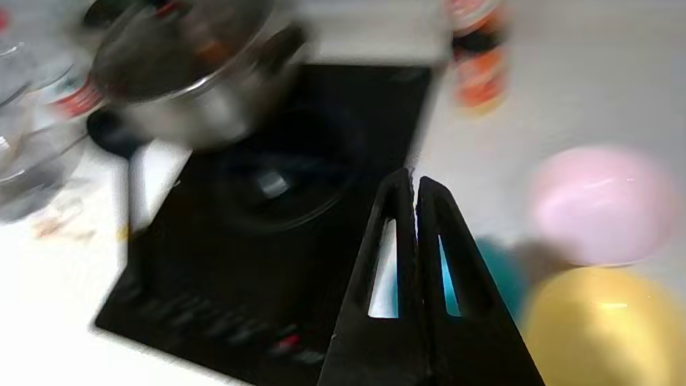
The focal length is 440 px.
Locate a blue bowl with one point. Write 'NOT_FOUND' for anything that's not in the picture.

<509, 275>

